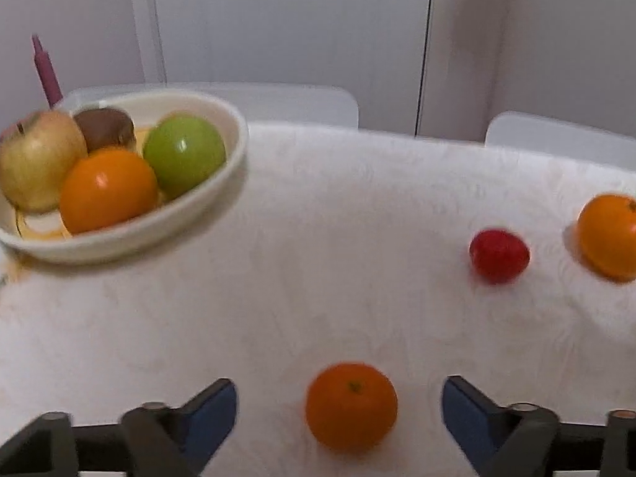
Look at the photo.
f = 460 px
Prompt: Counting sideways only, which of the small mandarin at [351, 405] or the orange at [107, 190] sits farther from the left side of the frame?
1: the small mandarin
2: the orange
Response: 1

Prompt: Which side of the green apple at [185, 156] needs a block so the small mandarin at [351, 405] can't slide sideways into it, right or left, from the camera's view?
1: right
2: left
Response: 1

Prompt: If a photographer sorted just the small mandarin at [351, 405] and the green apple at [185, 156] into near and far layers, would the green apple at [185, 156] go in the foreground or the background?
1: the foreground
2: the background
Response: 2

